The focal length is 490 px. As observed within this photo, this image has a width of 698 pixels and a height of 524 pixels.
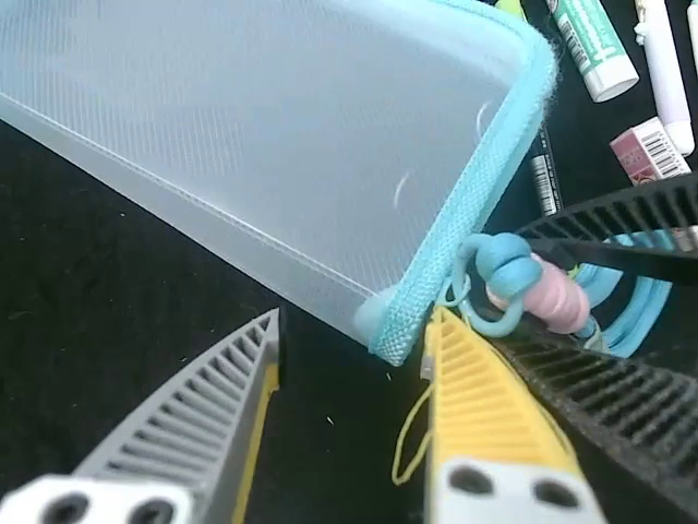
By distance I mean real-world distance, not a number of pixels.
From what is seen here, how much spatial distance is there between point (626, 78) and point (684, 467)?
0.214 meters

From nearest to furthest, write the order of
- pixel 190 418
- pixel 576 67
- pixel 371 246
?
pixel 190 418 → pixel 371 246 → pixel 576 67

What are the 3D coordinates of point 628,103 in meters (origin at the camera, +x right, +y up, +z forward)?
(0.149, 0.078, 0.254)

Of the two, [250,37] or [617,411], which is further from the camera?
[250,37]

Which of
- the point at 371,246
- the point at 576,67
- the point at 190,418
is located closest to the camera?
the point at 190,418

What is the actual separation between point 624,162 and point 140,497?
252mm

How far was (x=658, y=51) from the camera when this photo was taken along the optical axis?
10.19 inches

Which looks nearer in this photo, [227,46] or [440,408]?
[440,408]

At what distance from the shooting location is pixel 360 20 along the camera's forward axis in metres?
0.204

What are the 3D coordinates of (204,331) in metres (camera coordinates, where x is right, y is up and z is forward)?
(-0.053, -0.030, 0.198)

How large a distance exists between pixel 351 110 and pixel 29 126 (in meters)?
0.139

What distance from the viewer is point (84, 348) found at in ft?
0.631

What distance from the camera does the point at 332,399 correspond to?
19.6cm

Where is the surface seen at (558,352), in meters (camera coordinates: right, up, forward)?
(0.052, -0.022, 0.116)

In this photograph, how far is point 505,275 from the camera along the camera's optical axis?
109 millimetres

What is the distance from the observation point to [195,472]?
3.00 inches

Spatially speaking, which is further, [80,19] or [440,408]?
[80,19]

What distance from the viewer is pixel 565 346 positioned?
4.60 inches

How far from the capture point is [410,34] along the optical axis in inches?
7.65

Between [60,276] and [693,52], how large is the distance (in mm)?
334

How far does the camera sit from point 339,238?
0.177m

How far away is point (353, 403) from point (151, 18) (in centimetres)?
20.1

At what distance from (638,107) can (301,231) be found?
0.195 m
